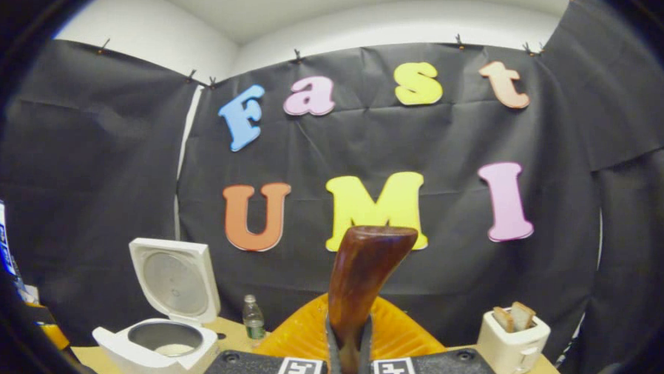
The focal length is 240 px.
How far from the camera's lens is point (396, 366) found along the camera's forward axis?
0.055m

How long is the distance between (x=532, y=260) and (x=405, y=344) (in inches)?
35.24

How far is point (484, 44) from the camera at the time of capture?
0.922 meters

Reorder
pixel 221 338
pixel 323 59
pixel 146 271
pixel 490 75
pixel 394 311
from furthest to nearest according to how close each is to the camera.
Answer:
pixel 323 59 > pixel 490 75 > pixel 221 338 > pixel 146 271 > pixel 394 311

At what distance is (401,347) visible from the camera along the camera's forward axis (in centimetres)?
7.3

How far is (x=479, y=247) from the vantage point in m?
0.691

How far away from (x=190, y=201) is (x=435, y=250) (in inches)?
45.87

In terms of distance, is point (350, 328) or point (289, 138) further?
point (289, 138)

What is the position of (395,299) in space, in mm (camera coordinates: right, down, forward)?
(226, 453, 739)

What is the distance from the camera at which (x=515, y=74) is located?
769 millimetres

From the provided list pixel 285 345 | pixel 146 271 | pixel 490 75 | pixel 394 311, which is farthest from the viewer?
pixel 490 75

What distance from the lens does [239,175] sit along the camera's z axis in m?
1.063

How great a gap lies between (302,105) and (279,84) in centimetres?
26.2

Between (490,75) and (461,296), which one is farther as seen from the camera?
(490,75)

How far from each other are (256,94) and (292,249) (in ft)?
3.047

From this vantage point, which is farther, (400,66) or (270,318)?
(400,66)

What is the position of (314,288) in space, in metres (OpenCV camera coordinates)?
(-0.072, 0.446, 0.848)

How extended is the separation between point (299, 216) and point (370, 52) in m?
1.020

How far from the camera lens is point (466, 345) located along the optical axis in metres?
0.589

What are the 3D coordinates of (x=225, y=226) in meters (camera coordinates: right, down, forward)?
(-0.490, 0.198, 1.004)

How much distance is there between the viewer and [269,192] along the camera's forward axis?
1000 mm

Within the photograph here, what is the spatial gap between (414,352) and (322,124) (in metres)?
1.046

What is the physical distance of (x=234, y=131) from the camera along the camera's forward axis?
1131mm
